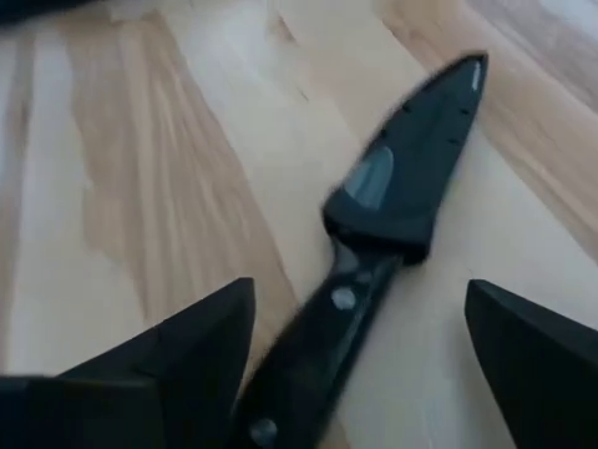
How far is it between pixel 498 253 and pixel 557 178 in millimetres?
38

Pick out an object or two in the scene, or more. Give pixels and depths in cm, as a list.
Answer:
- black-handled knife (359, 270): 11.1 cm

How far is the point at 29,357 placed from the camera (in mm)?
128

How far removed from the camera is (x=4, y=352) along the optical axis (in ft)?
0.427

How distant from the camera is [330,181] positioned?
147 mm

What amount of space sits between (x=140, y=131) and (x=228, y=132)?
0.041 metres

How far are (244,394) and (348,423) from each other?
0.090 feet

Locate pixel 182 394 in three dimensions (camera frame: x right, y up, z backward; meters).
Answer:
(-0.019, -0.028, -0.067)

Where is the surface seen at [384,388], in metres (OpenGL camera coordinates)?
(0.022, -0.043, -0.105)

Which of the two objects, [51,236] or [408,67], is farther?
[408,67]

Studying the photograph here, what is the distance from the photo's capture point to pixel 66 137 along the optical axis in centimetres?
18.6

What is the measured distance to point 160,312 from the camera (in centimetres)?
12.9

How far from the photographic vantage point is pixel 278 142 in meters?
0.162

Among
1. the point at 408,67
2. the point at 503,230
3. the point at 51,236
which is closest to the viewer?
the point at 503,230

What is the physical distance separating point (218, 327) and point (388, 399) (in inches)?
2.01

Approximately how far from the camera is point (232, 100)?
182mm

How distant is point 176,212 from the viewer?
0.495 feet

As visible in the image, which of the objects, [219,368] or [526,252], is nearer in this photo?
[219,368]
